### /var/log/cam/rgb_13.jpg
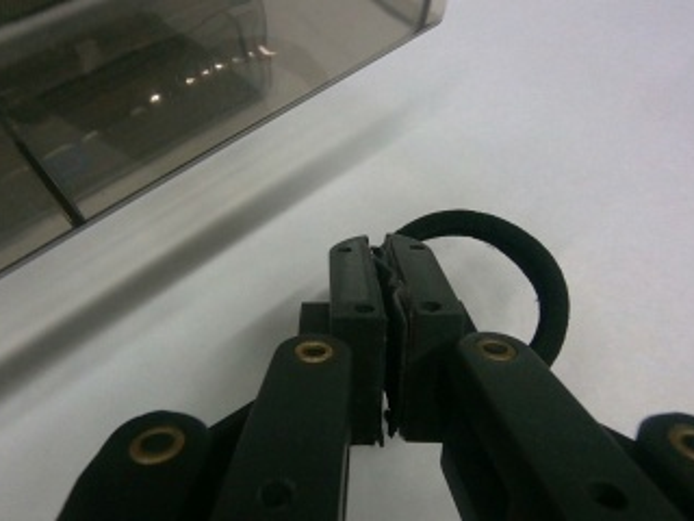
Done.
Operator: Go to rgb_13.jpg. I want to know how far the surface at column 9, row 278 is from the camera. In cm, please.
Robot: 13.5
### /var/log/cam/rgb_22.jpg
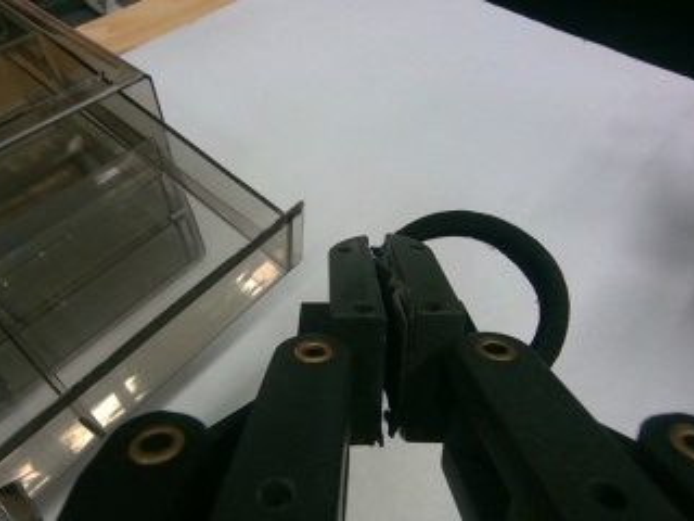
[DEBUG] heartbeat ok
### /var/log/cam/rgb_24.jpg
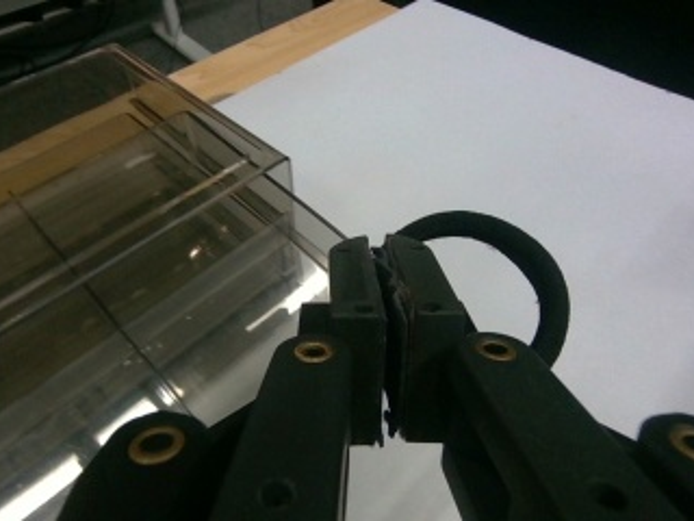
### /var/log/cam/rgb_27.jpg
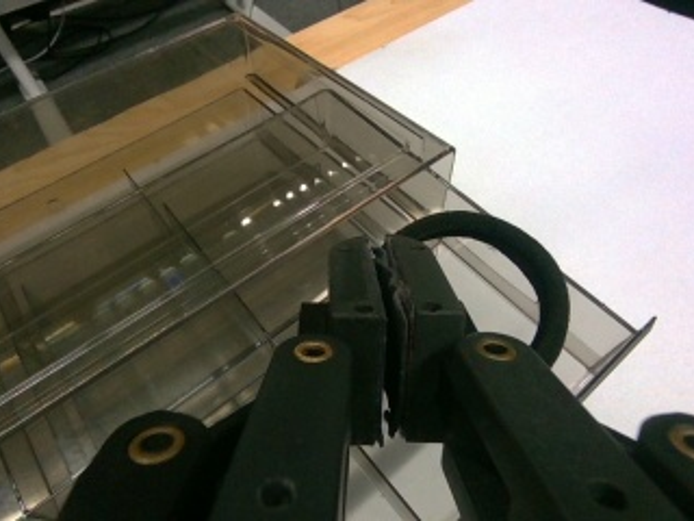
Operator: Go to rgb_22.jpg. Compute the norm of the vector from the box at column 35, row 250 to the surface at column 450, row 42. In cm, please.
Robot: 33.5
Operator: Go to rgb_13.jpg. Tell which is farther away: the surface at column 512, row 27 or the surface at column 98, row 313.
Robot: surface at column 512, row 27
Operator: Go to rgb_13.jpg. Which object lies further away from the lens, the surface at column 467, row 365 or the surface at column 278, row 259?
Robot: surface at column 278, row 259
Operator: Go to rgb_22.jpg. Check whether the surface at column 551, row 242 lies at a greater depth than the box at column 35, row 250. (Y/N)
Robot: Y
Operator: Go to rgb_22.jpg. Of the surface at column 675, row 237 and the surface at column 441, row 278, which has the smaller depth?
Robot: surface at column 441, row 278
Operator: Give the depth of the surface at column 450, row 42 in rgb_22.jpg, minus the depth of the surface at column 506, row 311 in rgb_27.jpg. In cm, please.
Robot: 14.2
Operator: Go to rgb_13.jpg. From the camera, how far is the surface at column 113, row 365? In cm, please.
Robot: 12.3
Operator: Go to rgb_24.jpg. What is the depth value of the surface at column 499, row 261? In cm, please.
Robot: 27.6
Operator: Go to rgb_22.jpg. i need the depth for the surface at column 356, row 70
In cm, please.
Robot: 34.3
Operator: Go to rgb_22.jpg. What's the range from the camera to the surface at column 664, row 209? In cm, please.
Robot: 27.7
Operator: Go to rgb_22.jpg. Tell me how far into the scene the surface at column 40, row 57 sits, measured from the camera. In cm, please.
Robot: 18.6
